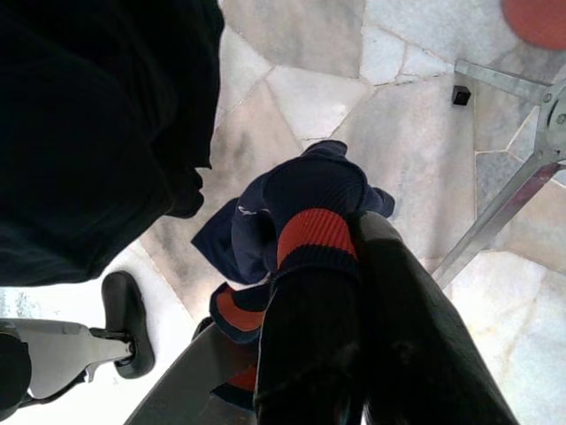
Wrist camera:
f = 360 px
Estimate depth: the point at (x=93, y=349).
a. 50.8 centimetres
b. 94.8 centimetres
a
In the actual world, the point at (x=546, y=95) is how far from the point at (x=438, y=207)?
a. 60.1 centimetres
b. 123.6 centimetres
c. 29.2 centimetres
c
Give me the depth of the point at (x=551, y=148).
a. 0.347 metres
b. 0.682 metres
a
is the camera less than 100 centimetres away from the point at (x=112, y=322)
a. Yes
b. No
a
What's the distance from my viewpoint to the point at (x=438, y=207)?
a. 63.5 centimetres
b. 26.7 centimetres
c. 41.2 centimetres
a
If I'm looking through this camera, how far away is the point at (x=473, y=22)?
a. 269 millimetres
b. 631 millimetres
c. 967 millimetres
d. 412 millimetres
b
